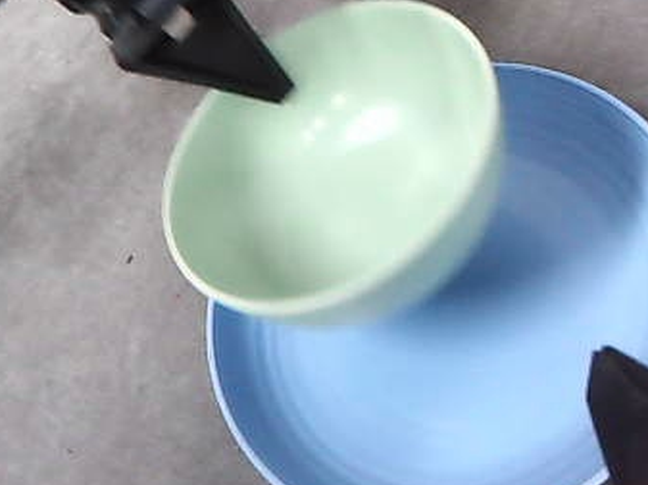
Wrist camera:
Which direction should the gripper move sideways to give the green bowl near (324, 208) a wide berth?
left
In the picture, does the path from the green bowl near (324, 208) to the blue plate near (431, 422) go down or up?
down
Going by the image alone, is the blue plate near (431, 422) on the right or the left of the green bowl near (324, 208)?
right
